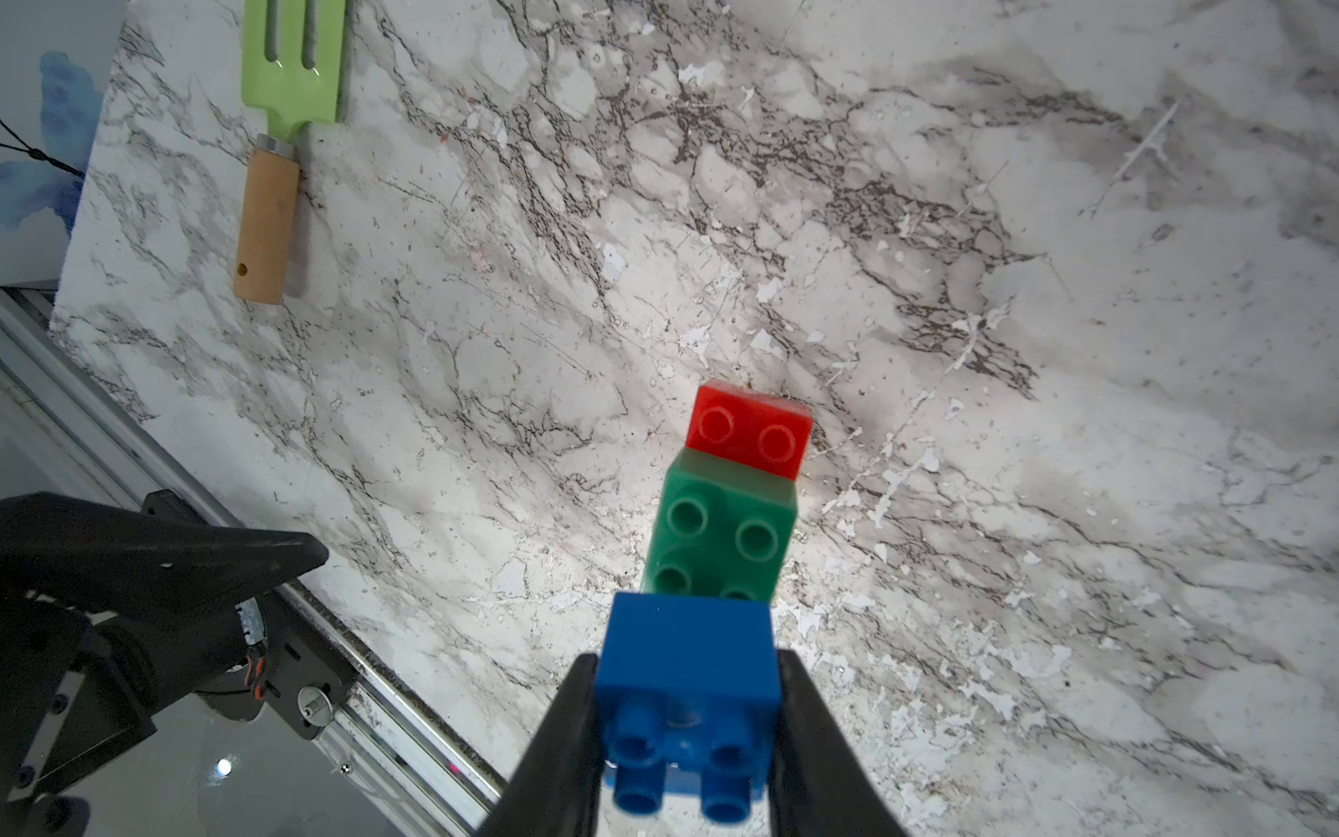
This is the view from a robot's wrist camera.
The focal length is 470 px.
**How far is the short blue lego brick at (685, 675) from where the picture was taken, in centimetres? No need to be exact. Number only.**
8

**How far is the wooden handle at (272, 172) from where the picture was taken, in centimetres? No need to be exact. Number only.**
27

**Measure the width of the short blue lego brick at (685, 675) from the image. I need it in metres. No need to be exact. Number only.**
0.03

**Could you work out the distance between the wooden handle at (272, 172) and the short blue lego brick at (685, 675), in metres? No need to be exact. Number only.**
0.34

